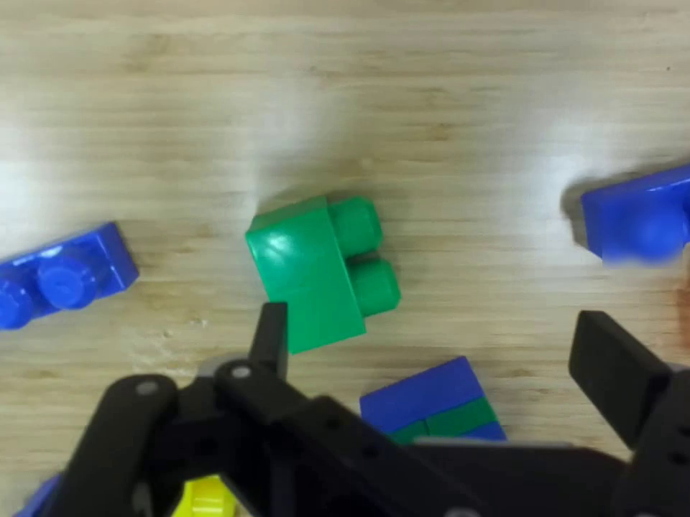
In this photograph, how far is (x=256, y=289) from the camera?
0.27 m

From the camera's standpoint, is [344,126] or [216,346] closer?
[344,126]

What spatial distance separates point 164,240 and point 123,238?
0.79 inches

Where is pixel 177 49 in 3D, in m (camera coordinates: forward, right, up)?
(0.234, -0.074, 0.093)

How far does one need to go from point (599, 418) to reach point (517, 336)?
0.08 metres

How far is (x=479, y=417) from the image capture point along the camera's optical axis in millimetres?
250

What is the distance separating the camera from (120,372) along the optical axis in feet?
0.94

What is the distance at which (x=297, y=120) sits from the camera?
246mm

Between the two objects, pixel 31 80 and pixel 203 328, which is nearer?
pixel 31 80

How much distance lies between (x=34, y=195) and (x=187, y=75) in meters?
0.10

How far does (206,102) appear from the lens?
0.793ft

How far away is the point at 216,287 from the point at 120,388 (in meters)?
0.17

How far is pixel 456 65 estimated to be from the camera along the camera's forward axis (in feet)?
0.79

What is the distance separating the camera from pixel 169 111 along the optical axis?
0.795 feet

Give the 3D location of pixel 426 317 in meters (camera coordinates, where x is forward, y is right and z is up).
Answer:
(0.283, 0.044, -0.031)

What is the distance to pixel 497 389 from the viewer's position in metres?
0.30

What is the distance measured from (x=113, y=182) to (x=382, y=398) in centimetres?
17.7

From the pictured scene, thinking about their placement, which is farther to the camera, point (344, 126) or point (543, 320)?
point (543, 320)

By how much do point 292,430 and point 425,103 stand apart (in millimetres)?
192

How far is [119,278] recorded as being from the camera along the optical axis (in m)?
0.25

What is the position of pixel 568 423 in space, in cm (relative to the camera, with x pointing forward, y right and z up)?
(30.9, 13.0, -9.6)
